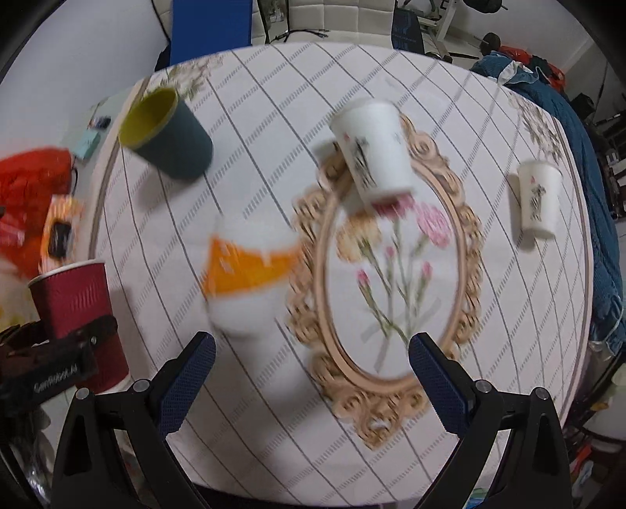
Kindly provide the distance between the table at (274, 129) and the orange-and-white cup at (247, 274).
19.1 centimetres
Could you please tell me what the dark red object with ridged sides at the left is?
A paper cup
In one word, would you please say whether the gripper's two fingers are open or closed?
Open
What's the depth to the orange-and-white cup at (247, 274)?
17.3 centimetres
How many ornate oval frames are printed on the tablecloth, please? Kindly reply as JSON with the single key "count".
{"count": 1}
Please tell me the depth of the table at (274, 129) as seen from the camera.
25.7 centimetres
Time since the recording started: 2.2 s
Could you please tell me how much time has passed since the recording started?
2.2 seconds
